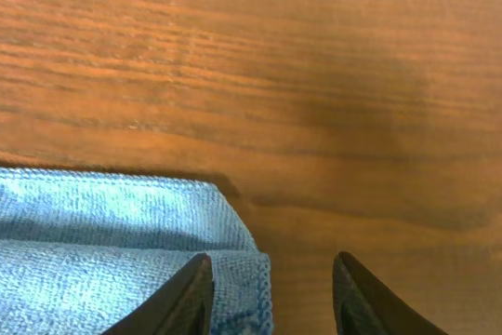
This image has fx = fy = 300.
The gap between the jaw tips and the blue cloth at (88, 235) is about 8.2 cm.
